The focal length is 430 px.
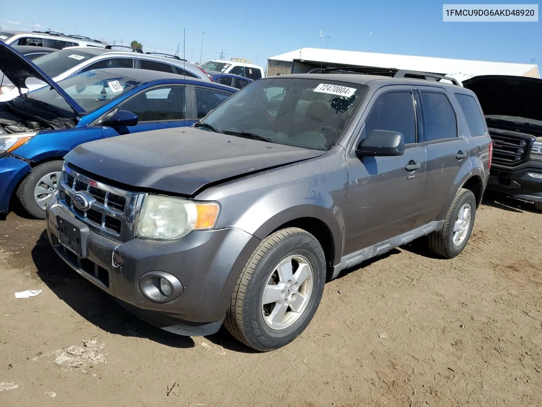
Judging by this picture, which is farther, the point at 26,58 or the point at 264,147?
the point at 26,58

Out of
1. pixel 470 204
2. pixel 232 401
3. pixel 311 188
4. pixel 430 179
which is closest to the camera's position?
pixel 232 401

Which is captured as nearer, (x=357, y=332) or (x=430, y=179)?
(x=357, y=332)

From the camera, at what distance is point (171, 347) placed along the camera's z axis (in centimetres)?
287

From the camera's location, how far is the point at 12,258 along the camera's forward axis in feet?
12.5

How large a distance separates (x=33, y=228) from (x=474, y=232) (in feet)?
18.6

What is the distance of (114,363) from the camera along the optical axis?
2639 mm

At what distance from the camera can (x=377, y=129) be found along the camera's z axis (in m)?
3.50

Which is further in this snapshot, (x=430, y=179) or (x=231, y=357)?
(x=430, y=179)

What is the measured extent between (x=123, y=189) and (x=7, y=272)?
1767 mm

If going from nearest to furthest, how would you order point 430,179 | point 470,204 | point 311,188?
point 311,188 → point 430,179 → point 470,204

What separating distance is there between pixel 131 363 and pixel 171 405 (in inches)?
17.3

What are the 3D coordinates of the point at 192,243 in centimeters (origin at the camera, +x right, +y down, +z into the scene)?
(-43, 22, 239)

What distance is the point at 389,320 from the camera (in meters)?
3.53

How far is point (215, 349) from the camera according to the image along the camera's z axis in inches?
115

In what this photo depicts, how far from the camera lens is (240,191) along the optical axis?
2.54m

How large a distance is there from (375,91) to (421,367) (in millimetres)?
2130

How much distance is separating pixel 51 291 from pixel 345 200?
236cm

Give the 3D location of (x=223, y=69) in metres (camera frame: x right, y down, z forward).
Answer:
(-2.00, -5.60, 18.14)

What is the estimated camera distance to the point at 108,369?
8.46 ft

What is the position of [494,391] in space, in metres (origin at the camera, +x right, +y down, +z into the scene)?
(1.44, 1.21, 2.78)

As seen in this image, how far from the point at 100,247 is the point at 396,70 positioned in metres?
3.45

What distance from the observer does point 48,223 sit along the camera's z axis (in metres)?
3.14
